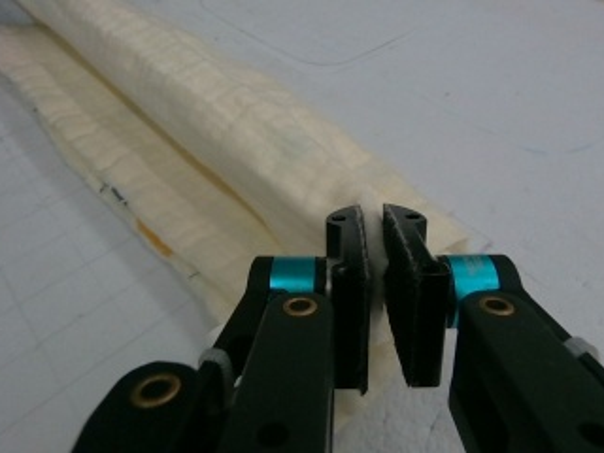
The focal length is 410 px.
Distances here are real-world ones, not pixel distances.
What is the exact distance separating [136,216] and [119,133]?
52 millimetres

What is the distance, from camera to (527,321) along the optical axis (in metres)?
0.062

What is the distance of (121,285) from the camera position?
15.0cm

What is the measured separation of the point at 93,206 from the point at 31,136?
0.064 m

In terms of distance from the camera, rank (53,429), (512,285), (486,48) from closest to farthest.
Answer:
(512,285), (53,429), (486,48)

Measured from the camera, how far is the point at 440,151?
7.54 inches

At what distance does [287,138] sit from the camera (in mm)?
124

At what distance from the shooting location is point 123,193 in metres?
0.174

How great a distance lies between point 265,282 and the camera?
81 millimetres

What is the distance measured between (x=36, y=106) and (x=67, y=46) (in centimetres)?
5.9

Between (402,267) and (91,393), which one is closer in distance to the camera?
(402,267)

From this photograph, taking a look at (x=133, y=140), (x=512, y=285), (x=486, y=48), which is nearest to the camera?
(x=512, y=285)

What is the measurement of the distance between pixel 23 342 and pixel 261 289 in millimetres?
104

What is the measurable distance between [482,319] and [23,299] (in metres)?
0.152

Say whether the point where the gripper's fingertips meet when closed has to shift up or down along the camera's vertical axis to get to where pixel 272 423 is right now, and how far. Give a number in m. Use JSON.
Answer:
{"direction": "down", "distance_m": 0.016}

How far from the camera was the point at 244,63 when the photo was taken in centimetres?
24.5

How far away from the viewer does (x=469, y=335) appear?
0.065 m

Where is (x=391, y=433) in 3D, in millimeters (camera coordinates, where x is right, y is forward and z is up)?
(26, 116, -59)

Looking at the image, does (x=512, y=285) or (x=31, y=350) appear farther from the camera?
(x=31, y=350)

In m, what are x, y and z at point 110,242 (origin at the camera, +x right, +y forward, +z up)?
(-0.073, 0.163, -0.006)

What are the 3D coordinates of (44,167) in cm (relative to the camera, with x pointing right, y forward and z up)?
(-11.5, 19.2, 2.7)

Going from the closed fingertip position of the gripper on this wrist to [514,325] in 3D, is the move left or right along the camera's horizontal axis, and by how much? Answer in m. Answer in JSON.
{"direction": "right", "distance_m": 0.017}

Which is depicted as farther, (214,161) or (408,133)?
(408,133)

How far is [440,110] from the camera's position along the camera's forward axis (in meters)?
0.212

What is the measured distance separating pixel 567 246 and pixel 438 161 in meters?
0.065

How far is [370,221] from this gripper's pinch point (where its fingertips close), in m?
0.010

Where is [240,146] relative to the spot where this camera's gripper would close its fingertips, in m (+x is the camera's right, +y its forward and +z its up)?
(-0.035, 0.013, 0.030)
